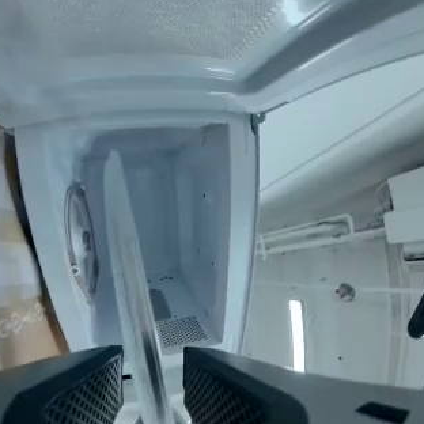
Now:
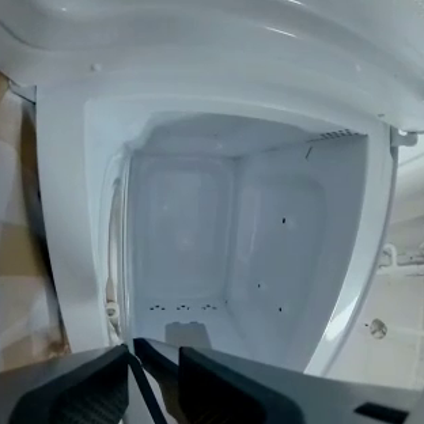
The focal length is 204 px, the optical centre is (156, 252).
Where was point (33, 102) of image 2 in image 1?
[12, 136]
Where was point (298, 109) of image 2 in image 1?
[170, 119]
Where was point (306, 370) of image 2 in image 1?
[228, 299]
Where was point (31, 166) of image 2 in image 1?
[14, 176]
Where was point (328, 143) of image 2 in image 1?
[212, 133]
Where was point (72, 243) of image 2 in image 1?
[45, 220]
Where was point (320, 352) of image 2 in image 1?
[234, 283]
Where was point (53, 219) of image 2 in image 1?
[32, 206]
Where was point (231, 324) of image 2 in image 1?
[185, 288]
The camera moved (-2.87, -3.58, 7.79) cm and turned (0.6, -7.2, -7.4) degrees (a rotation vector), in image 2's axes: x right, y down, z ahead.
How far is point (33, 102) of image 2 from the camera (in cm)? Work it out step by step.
Same point in image 1: (12, 136)
Lens distortion: too large to triangulate
Estimated depth ≈ 8.8 cm
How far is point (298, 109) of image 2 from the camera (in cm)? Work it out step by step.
Same point in image 1: (170, 119)
Lens distortion: too large to triangulate
Estimated depth ≈ 8.6 cm
